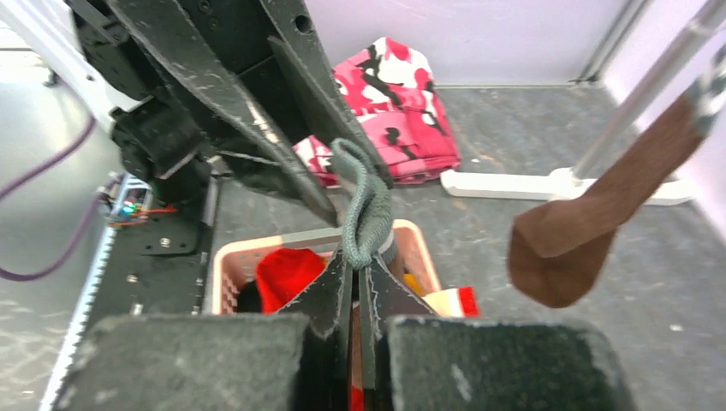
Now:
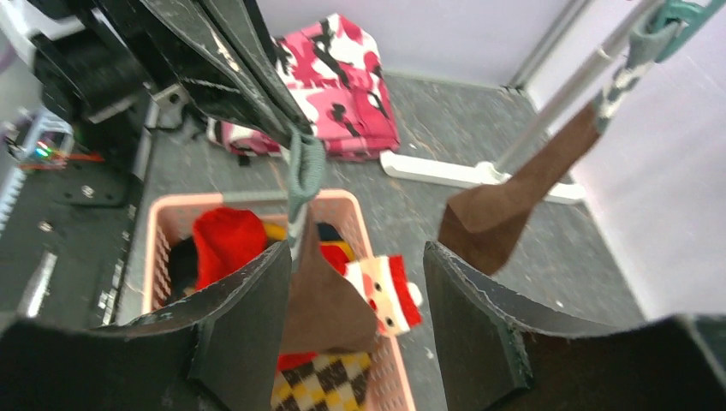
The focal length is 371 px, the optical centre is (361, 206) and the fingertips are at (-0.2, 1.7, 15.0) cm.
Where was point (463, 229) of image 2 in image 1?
[535, 254]
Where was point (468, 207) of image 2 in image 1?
[538, 230]
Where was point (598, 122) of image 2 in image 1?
[699, 121]
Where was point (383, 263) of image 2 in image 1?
[452, 296]
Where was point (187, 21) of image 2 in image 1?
[223, 93]
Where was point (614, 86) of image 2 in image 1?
[716, 76]
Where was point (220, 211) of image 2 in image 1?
[280, 252]
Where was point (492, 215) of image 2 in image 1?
[567, 238]
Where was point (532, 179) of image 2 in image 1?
[614, 193]
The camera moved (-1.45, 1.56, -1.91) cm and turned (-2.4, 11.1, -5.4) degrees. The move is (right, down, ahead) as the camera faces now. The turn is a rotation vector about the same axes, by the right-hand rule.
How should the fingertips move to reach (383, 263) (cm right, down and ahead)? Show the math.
Match in image 1: (452, 296)
Lens distortion: small
Without the rotation = (452, 296) rotated by (2.4, -11.1, 5.4) degrees = (370, 282)
Disparity in y = 282 − 263 = 19 px
Pixels from centre = 282 − 206 = 76 px
Depth = (focal length × move down − pixels from centre × move ahead) ÷ disparity = (371 × 1.56 − 76 × (-1.91)) ÷ 19 = (578.76 − (-145.16)) ÷ 19 = 723.92 ÷ 19 = 38.1 cm
Right of the camera = (x − centre x) × depth ÷ focal length = (383 − 361) × 38.1 ÷ 371 = 2.3 cm
Down from the camera = (y − centre y) × depth ÷ focal length = (263 − 206) × 38.1 ÷ 371 = 5.9 cm
From the fingertips = (right, down, depth) − fingertips = (2.3, 5.9, 38.1) − (-0.2, 1.7, 15.0) = (2.5, 4.2, 23.1) cm
Between the fingers? no
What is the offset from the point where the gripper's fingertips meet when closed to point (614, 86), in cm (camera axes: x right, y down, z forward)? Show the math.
Match in image 1: (716, 76)
Lens distortion: small
Without the rotation = (716, 76) rotated by (2.4, -11.1, 5.4) degrees = (611, 105)
Disparity in y = 105 − 86 = 19 px
Pixels from centre = 105 − 206 = -101 px
Depth = (focal length × move down − pixels from centre × move ahead) ÷ disparity = (371 × 1.56 − (-101) × (-1.91)) ÷ 19 = (578.76 − 192.91) ÷ 19 = 385.85 ÷ 19 = 20.3 cm
Right of the camera ≈ 14.0 cm
Down from the camera ≈ -6.6 cm
From the fingertips = (right, down, depth) − fingertips = (14.0, -6.6, 20.3) − (-0.2, 1.7, 15.0) = (14.2, -8.3, 5.3) cm
Between the fingers? no
